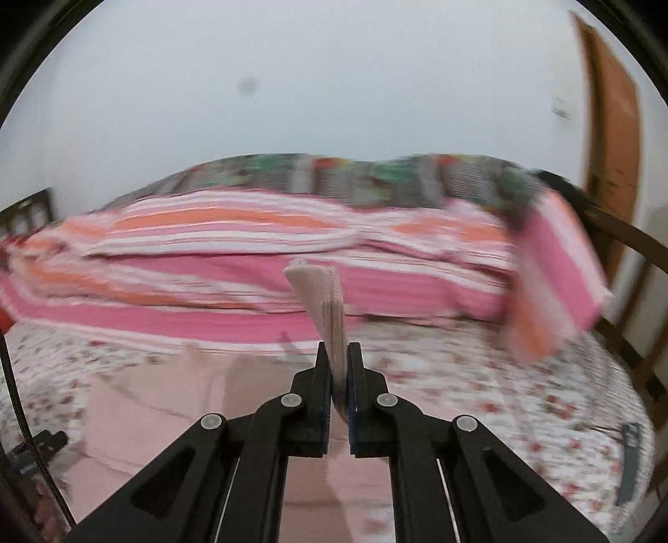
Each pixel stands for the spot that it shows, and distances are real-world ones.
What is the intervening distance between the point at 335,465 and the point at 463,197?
1.624ft

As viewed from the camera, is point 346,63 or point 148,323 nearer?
point 148,323

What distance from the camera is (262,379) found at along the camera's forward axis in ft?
1.063

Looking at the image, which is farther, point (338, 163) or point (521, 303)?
point (338, 163)

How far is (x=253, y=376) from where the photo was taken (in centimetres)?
32.7

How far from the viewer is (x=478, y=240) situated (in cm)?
41.6

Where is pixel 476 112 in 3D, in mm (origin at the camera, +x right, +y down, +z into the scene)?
(375, -468, 510)

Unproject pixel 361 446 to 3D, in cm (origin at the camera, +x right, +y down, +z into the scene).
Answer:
(0.6, 4.6, 6.3)

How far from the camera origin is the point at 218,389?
0.300 m

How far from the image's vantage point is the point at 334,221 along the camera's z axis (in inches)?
17.63

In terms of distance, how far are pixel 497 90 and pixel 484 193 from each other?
16.76 inches

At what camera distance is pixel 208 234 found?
38.0 centimetres

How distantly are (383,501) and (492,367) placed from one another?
294 millimetres

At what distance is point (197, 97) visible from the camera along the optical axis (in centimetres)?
45.1

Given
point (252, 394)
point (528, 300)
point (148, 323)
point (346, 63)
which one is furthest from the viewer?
point (346, 63)

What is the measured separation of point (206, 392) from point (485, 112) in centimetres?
87.9

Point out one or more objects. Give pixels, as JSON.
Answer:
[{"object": "wooden bed rail", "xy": [626, 238]}, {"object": "dark phone", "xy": [628, 460]}]

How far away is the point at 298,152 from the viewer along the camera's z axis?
0.526 meters
